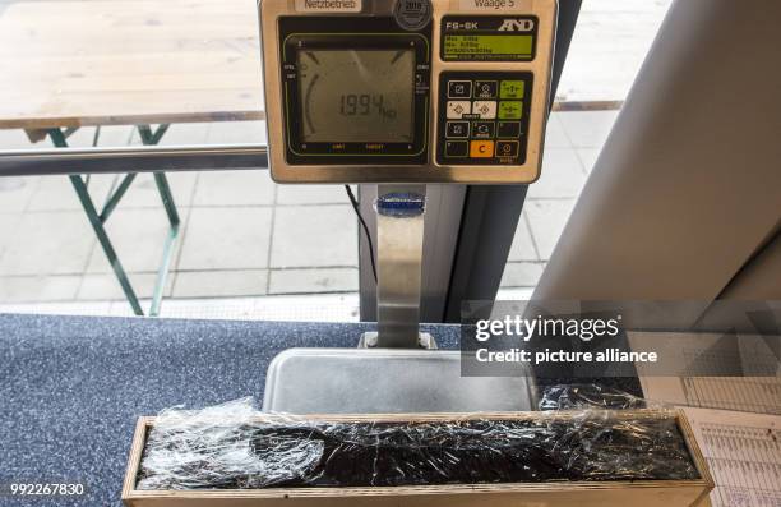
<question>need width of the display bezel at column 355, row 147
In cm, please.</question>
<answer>About 10.4 cm, judging by the image.</answer>
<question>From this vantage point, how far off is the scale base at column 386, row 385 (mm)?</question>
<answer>Its depth is about 731 mm.</answer>
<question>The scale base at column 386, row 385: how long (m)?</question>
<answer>About 0.273 m, I think.</answer>
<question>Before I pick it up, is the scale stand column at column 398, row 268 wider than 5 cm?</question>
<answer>Nope.</answer>
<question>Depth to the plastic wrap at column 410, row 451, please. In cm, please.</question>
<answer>About 54.2 cm from the camera.</answer>
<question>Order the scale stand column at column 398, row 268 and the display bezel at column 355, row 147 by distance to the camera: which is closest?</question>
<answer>The nearer one is the display bezel.</answer>
